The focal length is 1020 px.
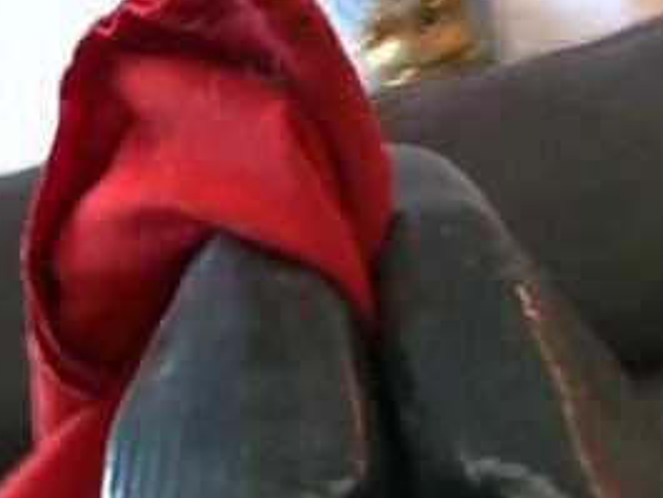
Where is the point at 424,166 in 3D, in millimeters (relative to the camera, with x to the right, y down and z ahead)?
(7, -7, 81)

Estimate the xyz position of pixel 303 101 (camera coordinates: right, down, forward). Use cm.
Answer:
(-0.2, -1.1, 7.3)

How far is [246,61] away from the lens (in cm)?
7.4

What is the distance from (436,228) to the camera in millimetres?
70

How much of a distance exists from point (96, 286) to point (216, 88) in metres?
0.022

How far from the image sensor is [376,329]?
0.065 metres

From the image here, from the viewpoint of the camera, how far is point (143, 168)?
79 millimetres

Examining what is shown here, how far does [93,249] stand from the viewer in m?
0.084

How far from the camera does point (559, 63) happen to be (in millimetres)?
728

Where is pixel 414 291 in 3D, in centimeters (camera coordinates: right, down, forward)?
(0.5, 0.3, 6.5)

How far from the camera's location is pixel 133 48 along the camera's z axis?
0.255 feet

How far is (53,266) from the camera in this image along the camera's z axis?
88 mm

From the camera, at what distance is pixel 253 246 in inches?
2.70
